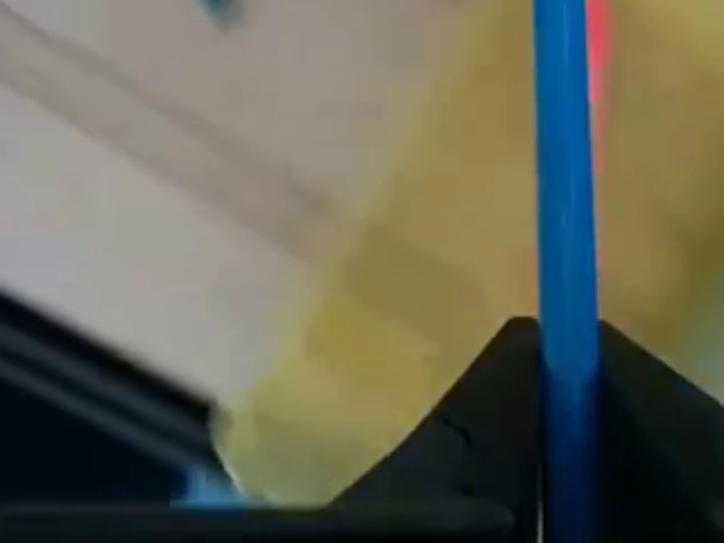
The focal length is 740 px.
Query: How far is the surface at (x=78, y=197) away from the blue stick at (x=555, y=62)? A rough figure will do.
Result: 22 cm
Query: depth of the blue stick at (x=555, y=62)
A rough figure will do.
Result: 9 cm
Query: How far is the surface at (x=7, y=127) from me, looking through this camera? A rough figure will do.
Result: 27 cm
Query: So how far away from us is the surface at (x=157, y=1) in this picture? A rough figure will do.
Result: 24 cm
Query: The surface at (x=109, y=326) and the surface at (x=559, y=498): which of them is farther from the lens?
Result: the surface at (x=109, y=326)
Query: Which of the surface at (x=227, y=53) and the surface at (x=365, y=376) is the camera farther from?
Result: the surface at (x=365, y=376)
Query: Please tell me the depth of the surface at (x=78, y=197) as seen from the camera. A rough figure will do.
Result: 27 cm
